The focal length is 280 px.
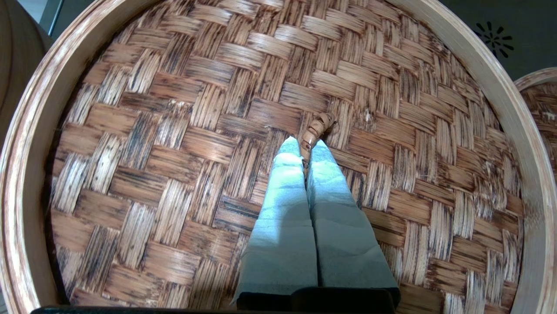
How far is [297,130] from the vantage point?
0.15 meters

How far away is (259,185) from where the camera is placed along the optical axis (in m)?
0.14

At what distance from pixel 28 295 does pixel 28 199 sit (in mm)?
40

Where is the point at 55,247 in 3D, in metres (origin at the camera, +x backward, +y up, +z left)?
(-0.127, -0.038, 0.101)

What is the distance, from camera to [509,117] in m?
0.16

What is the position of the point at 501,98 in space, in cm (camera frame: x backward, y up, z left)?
(-16.4, 3.7, -12.9)

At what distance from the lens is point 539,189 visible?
5.88 inches

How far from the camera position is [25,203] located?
0.12 m

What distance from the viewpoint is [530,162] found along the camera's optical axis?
0.15 meters

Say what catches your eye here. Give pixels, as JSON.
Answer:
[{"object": "small loop handle", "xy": [316, 129]}]

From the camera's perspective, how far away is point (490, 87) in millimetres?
168

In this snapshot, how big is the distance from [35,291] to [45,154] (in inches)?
2.41

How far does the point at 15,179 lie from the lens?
12.4cm
